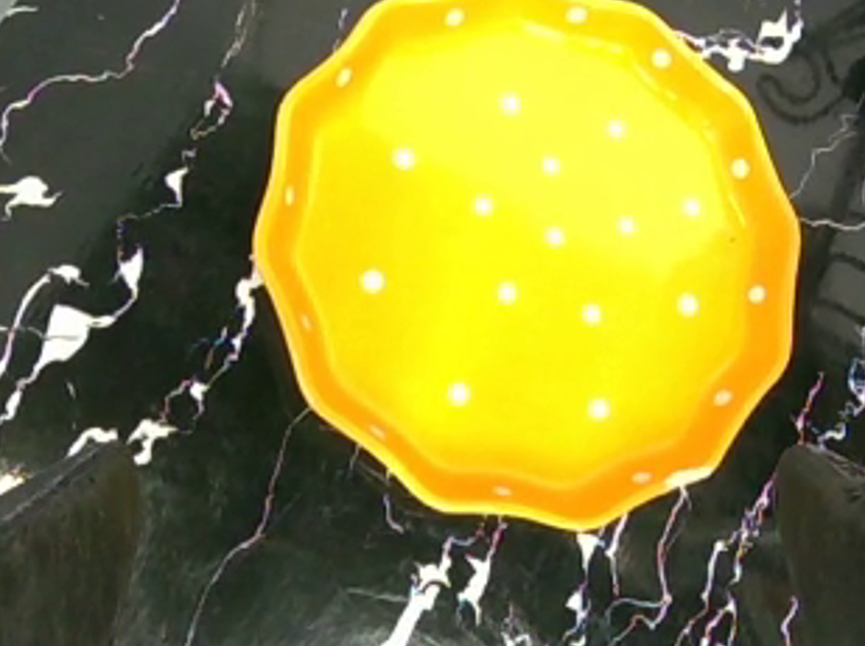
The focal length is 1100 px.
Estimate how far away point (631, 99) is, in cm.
40.7
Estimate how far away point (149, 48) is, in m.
0.38
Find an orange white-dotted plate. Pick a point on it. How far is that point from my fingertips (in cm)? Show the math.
Where the fingertips would meet: pixel (465, 479), depth ≈ 14.9 cm
Orange white-dotted plate: pixel (527, 230), depth ≈ 38.8 cm
Forward = object depth - fingertip depth = 38.8 - 14.9 = 23.9 cm
Right of the fingertips ≈ 1.9 cm
Down from the fingertips ≈ -5.7 cm
Total distance = √(forward² + right² + down²) = √(23.9² + 1.9² + (-5.7)²) = 24.6 cm
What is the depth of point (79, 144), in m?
0.36
